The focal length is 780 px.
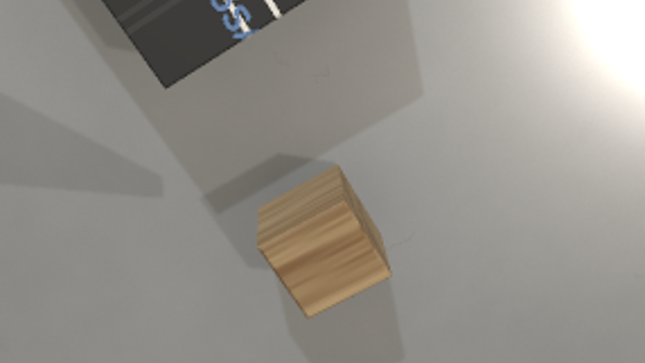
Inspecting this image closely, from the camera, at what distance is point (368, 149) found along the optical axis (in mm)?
233

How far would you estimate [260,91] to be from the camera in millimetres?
224

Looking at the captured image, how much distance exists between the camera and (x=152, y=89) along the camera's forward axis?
0.729 feet

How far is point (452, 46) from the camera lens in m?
0.223

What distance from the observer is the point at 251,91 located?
224 mm

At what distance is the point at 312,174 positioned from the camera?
0.773ft

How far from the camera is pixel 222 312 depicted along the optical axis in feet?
0.830

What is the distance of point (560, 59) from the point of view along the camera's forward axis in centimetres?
22.6
